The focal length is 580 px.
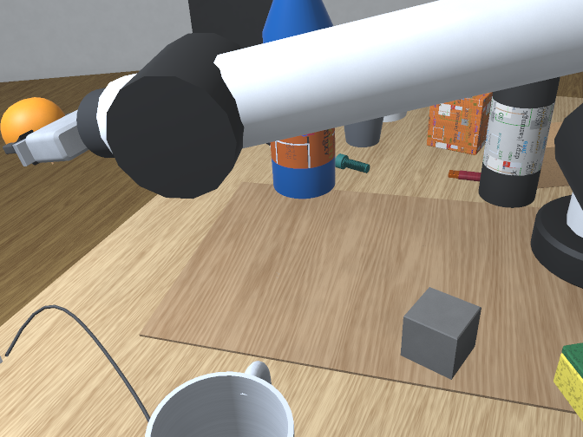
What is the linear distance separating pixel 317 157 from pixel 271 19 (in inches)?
6.18

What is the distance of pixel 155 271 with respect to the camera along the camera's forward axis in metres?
0.578

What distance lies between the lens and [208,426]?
0.354 m

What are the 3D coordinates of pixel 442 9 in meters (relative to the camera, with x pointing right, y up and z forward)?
(0.103, 0.143, 0.403)

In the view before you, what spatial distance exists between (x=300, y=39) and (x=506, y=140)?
29.2 centimetres

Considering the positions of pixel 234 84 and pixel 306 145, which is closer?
pixel 234 84

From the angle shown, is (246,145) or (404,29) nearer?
(404,29)

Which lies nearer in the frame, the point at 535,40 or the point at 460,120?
the point at 535,40

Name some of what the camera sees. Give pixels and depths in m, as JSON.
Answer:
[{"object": "USB stick", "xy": [464, 175], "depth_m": 0.700}, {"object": "bolt", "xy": [350, 164], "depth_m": 0.727}, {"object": "cube", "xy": [440, 332], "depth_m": 0.428}]

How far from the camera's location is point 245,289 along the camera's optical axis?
1.791ft

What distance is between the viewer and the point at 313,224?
24.99 inches

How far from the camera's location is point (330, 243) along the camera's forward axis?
0.603 metres

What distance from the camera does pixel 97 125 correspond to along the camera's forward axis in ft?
1.528

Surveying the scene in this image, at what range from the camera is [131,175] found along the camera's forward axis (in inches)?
16.54

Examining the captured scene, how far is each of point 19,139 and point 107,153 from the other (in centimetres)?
8.7

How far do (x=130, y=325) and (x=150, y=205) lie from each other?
0.689 feet

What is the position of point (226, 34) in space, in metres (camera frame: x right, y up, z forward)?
(-0.277, 0.789, 2.461)

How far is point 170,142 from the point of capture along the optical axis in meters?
0.401
